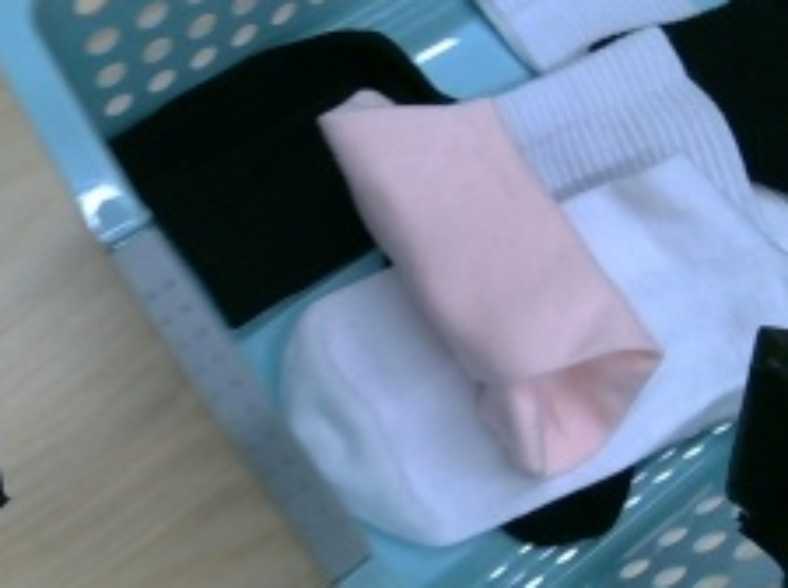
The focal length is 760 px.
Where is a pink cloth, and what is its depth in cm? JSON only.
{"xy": [527, 309], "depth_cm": 19.9}
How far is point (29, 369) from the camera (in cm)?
22.8
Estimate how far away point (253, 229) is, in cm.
23.5
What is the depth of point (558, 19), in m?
0.27
